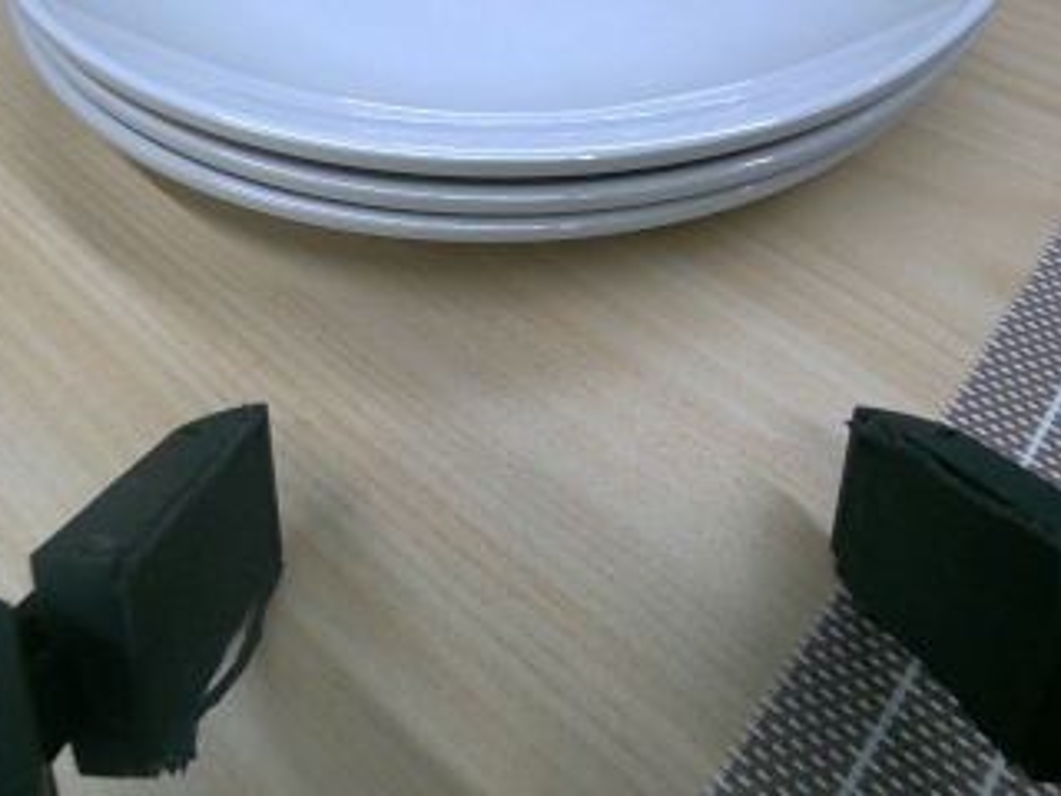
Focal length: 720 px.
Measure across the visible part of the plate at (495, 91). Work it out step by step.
True size ≈ 11.7 cm
Opposite edges: (111, 89), (893, 89)
Size in the image = 893 - 111 = 782 px
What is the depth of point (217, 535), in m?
0.070
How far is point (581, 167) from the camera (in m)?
0.098
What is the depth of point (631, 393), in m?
0.115
